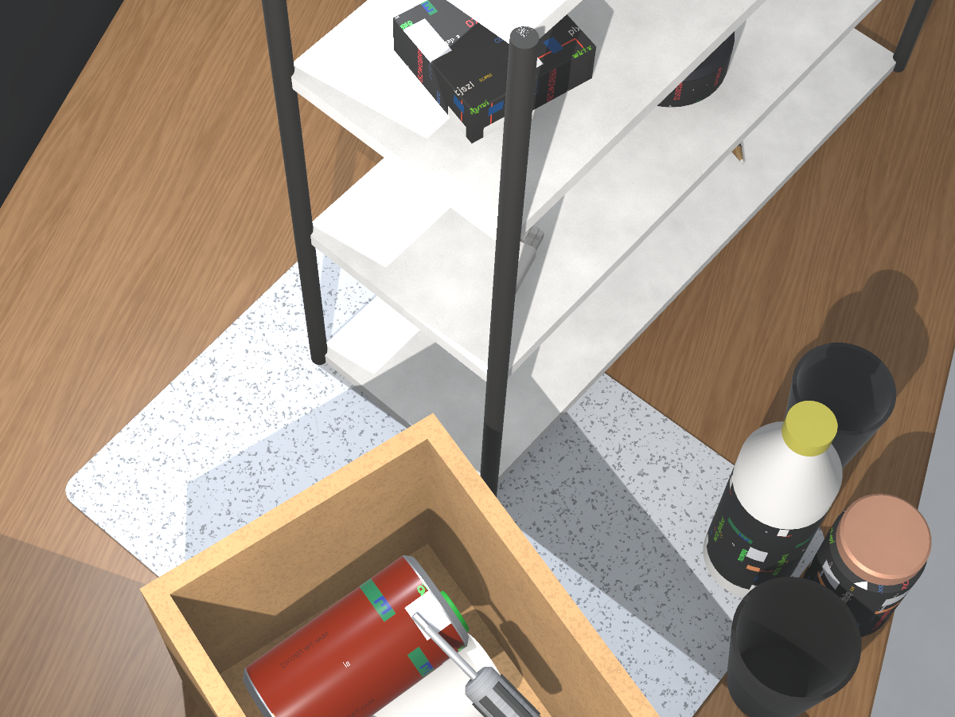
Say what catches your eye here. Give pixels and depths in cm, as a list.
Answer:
- can (358, 649): 90.3 cm
- jar (873, 557): 98.0 cm

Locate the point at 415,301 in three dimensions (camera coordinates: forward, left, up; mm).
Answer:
(989, 39, 36)

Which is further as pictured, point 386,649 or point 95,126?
point 95,126

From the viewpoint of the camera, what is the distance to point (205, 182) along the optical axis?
123.7 cm

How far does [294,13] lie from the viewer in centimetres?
132.0

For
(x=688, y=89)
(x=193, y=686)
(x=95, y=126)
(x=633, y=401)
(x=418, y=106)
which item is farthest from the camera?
(x=95, y=126)

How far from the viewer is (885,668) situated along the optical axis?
192.9 cm

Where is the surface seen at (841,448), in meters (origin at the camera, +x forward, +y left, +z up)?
(1.065, -0.245, -0.061)

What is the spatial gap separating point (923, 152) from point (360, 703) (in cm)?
66.6

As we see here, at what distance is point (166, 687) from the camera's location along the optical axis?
1044 mm

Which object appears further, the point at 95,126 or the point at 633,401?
the point at 95,126

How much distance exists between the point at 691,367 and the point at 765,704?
0.278 meters

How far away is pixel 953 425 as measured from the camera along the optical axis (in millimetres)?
2091

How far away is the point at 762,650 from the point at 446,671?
226mm

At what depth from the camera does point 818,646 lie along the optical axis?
1.029 meters

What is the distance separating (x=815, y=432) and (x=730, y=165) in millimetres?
380

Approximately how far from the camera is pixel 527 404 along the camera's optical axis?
1.136 m

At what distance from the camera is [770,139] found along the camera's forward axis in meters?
1.254
